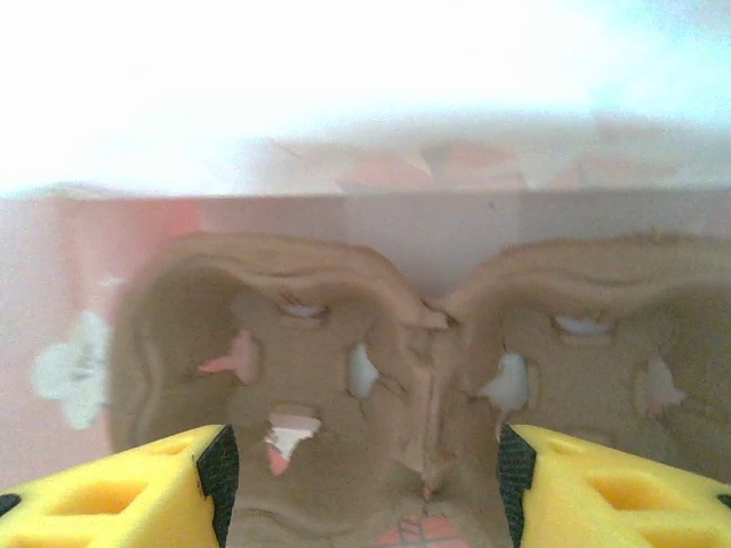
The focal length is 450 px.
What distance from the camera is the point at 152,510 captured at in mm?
60

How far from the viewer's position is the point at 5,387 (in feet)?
0.62

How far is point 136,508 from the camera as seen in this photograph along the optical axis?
2.38 inches

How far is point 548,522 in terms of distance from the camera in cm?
7.1

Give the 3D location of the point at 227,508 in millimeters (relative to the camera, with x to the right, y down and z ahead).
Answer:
(-27, 46, 89)

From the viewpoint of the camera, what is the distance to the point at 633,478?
0.07 m

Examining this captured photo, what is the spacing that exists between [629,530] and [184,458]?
6.6 centimetres

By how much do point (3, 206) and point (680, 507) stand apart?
0.24 meters

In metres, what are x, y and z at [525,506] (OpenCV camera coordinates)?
(0.029, 0.041, 0.080)

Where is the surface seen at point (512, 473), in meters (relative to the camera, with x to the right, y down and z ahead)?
(0.028, 0.038, 0.087)

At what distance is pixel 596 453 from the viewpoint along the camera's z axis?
76mm

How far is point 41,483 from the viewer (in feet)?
0.22

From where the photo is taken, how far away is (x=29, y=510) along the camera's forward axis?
2.37 inches

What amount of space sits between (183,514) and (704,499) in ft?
0.25

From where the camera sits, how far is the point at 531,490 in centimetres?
7.8
